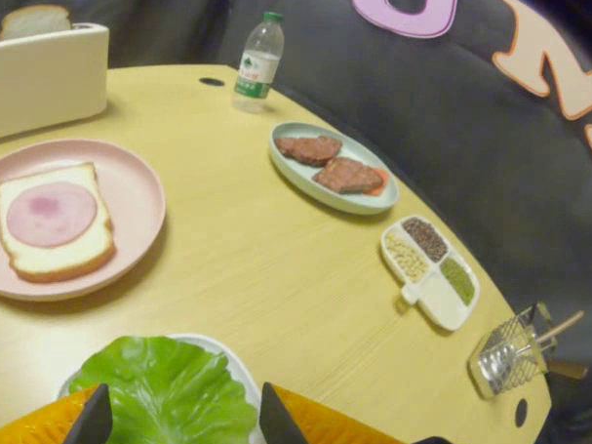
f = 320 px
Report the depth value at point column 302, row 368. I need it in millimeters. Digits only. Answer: 233
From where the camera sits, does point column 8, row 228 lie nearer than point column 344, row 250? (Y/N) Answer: Y.
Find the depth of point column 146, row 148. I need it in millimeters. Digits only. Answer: 361
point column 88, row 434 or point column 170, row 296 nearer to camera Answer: point column 88, row 434
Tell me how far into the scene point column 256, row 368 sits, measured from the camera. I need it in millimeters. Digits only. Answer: 216
